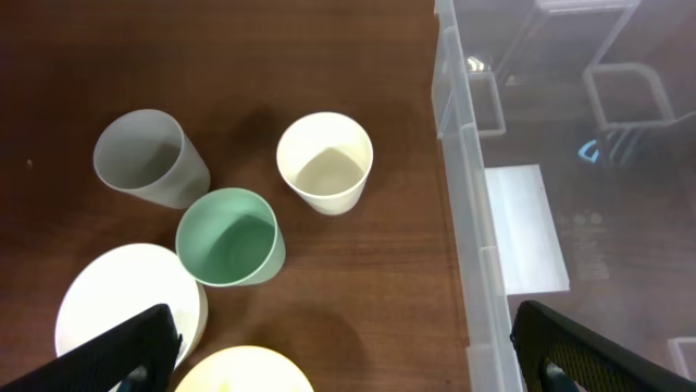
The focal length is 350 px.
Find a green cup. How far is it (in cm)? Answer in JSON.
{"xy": [231, 245], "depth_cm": 34.1}
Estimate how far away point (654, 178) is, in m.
0.350
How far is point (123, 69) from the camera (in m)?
0.440
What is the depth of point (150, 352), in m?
0.083
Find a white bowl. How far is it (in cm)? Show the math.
Position in the image: (136, 278)
Edges: (65, 296), (206, 309)
Span in the image = sqrt((206 - 65)^2 + (309 - 296)^2) = 142 px
Actual span ≈ 12.3 cm
Distance = focal length * actual span / span in the image = 350 * 12.3 / 142 = 30.3 cm
